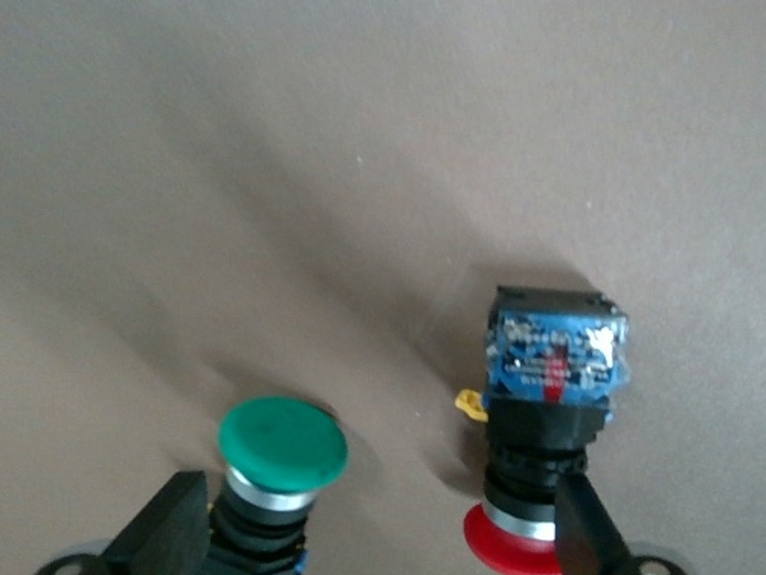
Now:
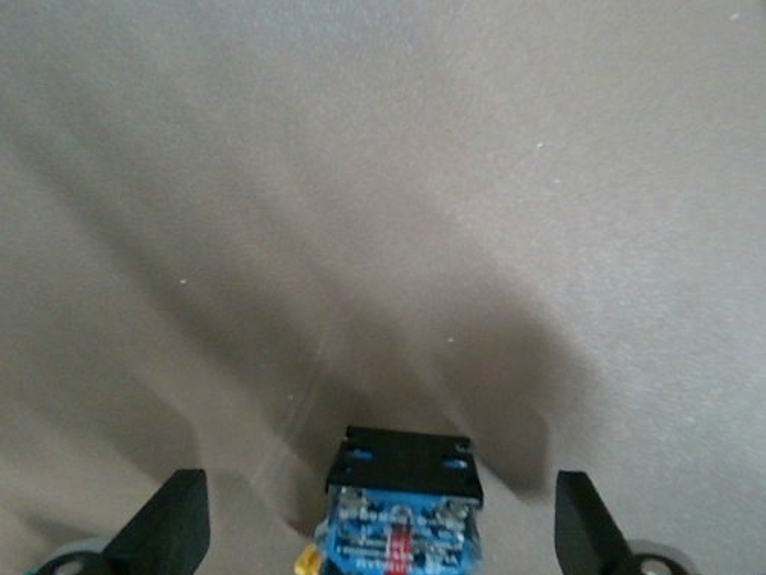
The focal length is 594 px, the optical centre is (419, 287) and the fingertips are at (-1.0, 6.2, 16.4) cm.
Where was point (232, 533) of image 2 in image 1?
[392, 386]
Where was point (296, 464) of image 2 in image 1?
[450, 325]
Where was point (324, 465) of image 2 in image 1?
[475, 323]
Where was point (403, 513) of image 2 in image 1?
[561, 335]
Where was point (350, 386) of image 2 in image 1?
[495, 256]
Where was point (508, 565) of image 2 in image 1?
[643, 403]
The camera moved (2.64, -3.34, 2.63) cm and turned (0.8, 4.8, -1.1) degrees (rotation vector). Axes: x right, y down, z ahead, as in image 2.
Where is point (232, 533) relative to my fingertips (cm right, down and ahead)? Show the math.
In image 1: (392, 386)
Lens distortion: small
Corrected for the turn = (392, 386) rotated by (-0.8, -4.8, 1.1) degrees = (340, 394)
Shift in y = 394 - 533 = -139 px
Pixels from centre = 394 - 287 = 107 px
Depth = (focal length * move down - pixels from centre * move ahead) / shift = (594 * (-3.34) - 107 * 2.63) / (-139) = (-1983.96 - 281.41) / (-139) = -2265.37 / (-139) = 16.3 cm
Right of the camera = (x - centre x) * depth / focal length = (232 - 419) * 16.3 / 594 = -5.1 cm
Down from the camera = (y - centre y) * depth / focal length = (533 - 287) * 16.3 / 594 = 6.8 cm
Offset = (right, down, depth) - fingertips = (-5.1, 6.8, 16.3) - (-1.0, 6.2, 16.4) = (-4.1, 0.6, -0.1) cm
If I closed now, would that point be between the fingertips? maybe
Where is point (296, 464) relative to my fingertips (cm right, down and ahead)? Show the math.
In image 1: (450, 325)
Lens distortion: small
Corrected for the turn = (450, 325) rotated by (-0.8, -4.8, 1.1) degrees = (399, 333)
Shift in y = 333 - 464 = -131 px
Pixels from centre = 333 - 287 = 46 px
Depth = (focal length * move down - pixels from centre * move ahead) / shift = (594 * (-3.34) - 46 * 2.63) / (-131) = (-1983.96 - 120.98) / (-131) = -2104.94 / (-131) = 16.1 cm
Right of the camera = (x - centre x) * depth / focal length = (296 - 419) * 16.1 / 594 = -3.3 cm
Down from the camera = (y - centre y) * depth / focal length = (464 - 287) * 16.1 / 594 = 4.8 cm
Offset = (right, down, depth) - fingertips = (-3.3, 4.8, 16.1) - (-1.0, 6.2, 16.4) = (-2.3, -1.4, -0.3) cm
If I closed now, would that point be between the fingertips? maybe
